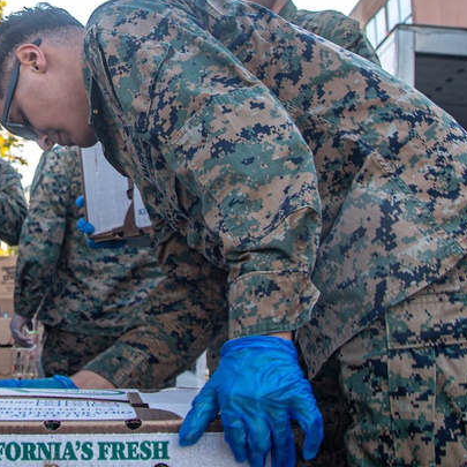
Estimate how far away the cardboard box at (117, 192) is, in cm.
316.8
